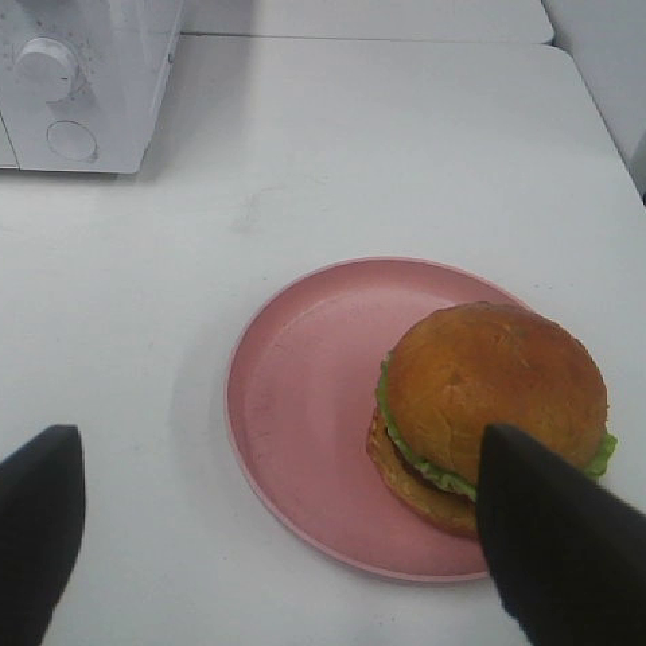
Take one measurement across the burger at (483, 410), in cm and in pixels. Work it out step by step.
True size ≈ 12.1 cm
Endpoints: (375, 463), (591, 359)
Size in pixels = √((591 - 375)² + (463 - 359)²) = 240 px
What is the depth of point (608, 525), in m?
0.085
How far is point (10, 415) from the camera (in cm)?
40.2
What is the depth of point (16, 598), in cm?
9.1
